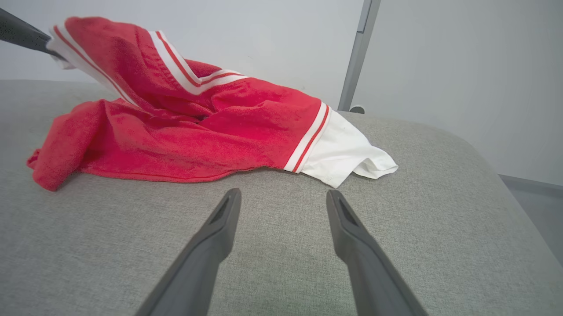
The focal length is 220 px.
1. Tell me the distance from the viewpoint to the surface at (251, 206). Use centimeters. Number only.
21.5
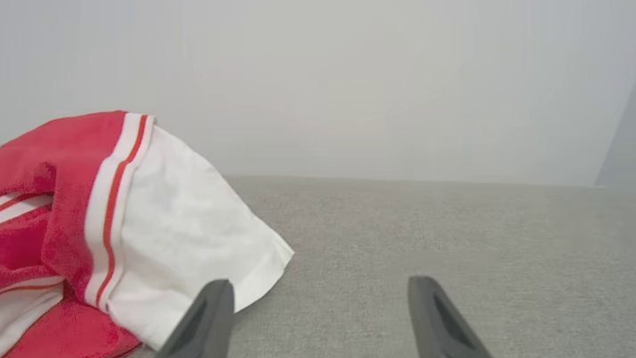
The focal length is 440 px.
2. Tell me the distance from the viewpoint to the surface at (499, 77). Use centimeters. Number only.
64.7
